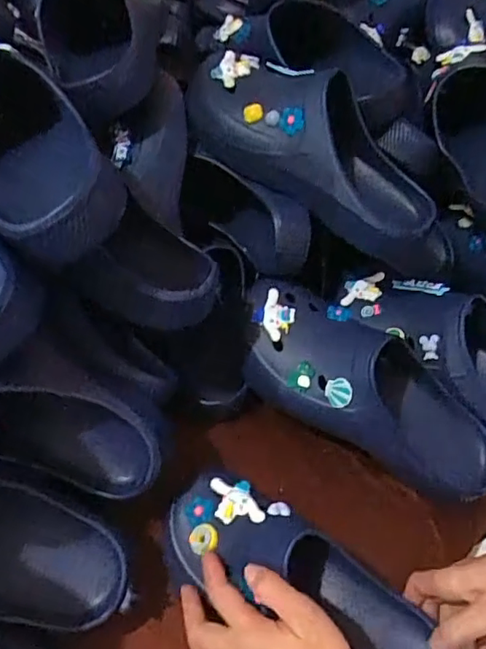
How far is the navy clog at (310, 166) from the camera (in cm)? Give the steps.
Opposite edges: (186, 89), (452, 256)
Real size: about 31.1 cm
Size in pixels = sqrt((452 - 186)^2 + (256 - 89)^2) = 314 px
Focal length: about 550 px
Distance = focal length * real size / size in pixels = 550 * 31.1 / 314 = 54.5 cm
